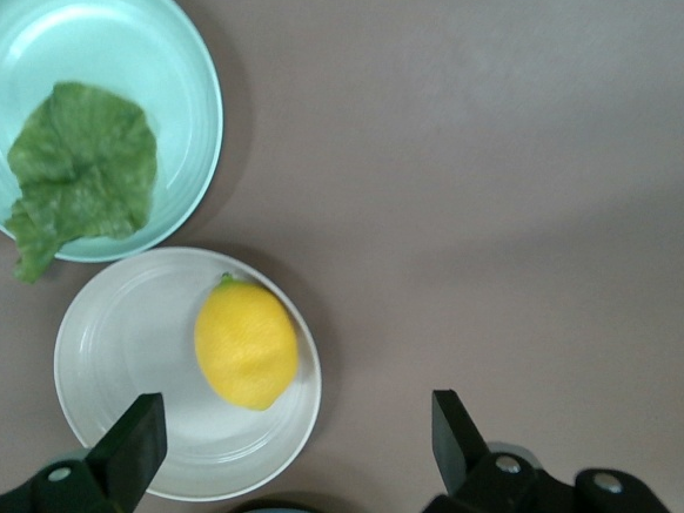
is the robot hand on the right or left of the lemon near <245, 333> in this shot?

right

What lateral direction should the gripper take to retreat from the wrinkly green lettuce leaf near <82, 155>?

right

Considering only the image's vertical axis, to reach the lemon near <245, 333>, which way does the wrinkly green lettuce leaf near <82, 155> need to move?

down

